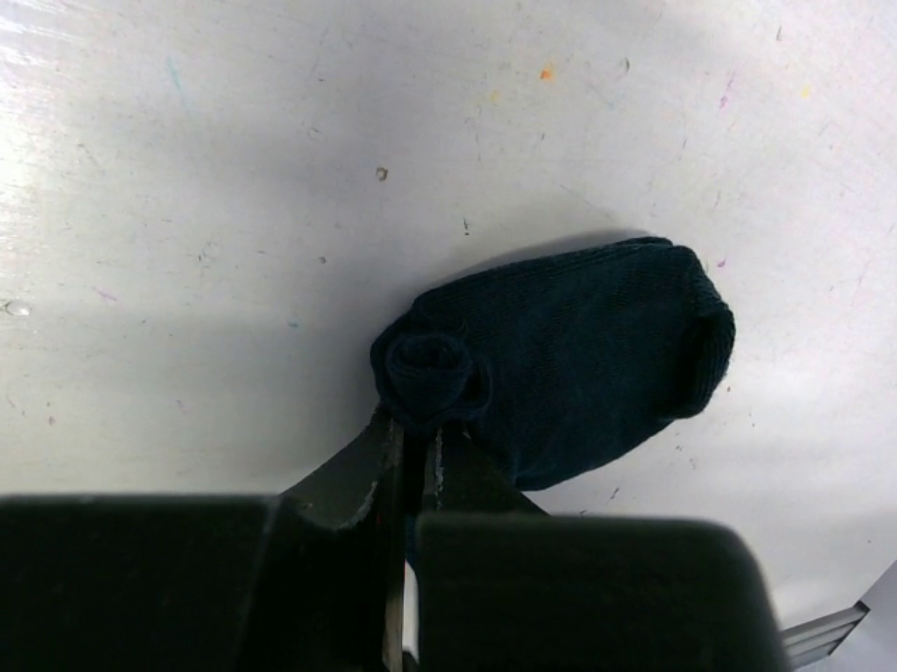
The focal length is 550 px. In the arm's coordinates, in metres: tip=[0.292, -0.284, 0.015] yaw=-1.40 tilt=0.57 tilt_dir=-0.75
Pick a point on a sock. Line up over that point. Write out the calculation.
Sock: at (565, 357)
Where the gripper would land: (415, 391)
Offset right in the image ≈ 0.040 m
Offset up in the image ≈ 0.008 m
Image right, in the arm's axes = (cos(yaw), sin(yaw)) = (cos(-1.40), sin(-1.40)) = (0.170, -0.985)
Image up, in the arm's axes = (-sin(yaw), cos(yaw)) = (0.985, 0.170)
Move = offset right × image right + offset up × image up = 0.040 × (0.170, -0.985) + 0.008 × (0.985, 0.170) = (0.015, -0.038) m
Target = tip + move = (0.292, -0.284) + (0.015, -0.038) = (0.307, -0.322) m
Length of the move = √(0.015² + (-0.038)²) = 0.041 m
Lined up before moving (within 0.02 m)? 0.041 ≥ 0.02, so no
